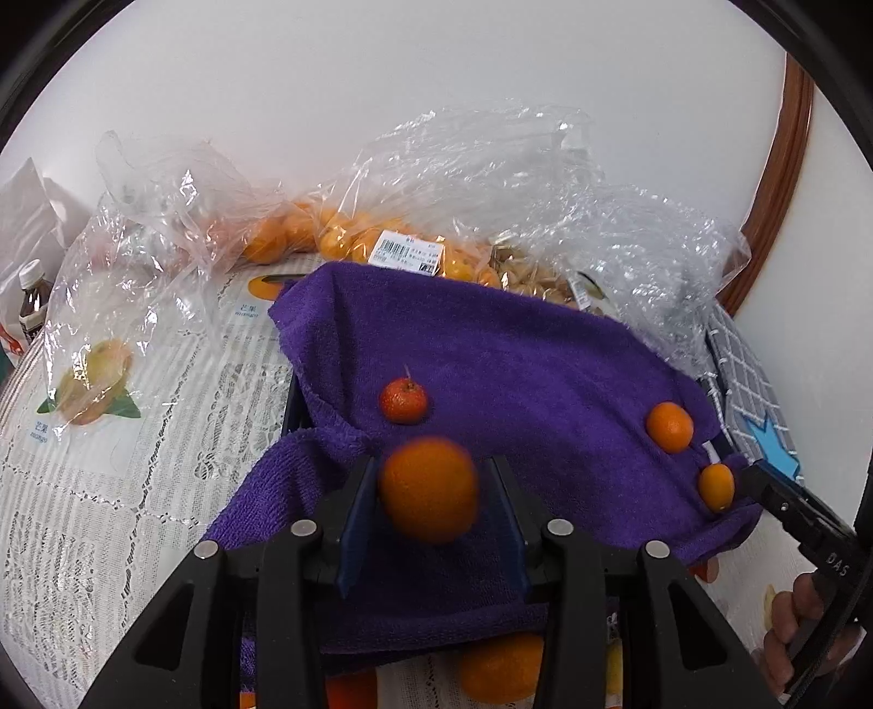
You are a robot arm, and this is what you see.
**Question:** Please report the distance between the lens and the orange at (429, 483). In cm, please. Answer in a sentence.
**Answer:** The orange at (429, 483) is at a depth of 10.4 cm.

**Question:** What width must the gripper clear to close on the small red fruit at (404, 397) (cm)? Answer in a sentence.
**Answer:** The small red fruit at (404, 397) is approximately 2.3 cm in width.

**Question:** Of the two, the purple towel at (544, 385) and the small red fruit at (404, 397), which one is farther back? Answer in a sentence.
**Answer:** Between the purple towel at (544, 385) and the small red fruit at (404, 397), the object deeper in the scene is the purple towel.

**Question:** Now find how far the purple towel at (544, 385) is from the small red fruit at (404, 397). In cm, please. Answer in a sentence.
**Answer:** The distance from the small red fruit at (404, 397) to the purple towel at (544, 385) is 11.5 cm.

